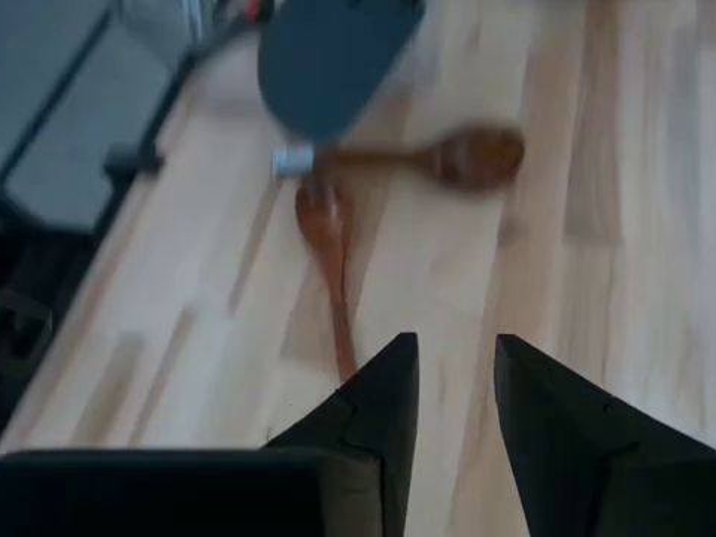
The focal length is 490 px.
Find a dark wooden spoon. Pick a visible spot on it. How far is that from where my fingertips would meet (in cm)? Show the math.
Where the fingertips would meet: pixel (458, 354), depth ≈ 10.9 cm
Dark wooden spoon: pixel (473, 158), depth ≈ 35.0 cm
Forward = object depth − fingertip depth = 35.0 − 10.9 = 24.1 cm
Right of the fingertips ≈ 3.4 cm
Down from the fingertips ≈ -10.0 cm
Total distance = √(forward² + right² + down²) = √(24.1² + 3.4² + (-10.0)²) = 26.3 cm
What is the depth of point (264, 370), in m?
0.33
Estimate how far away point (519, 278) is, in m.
0.33
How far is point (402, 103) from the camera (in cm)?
41.2
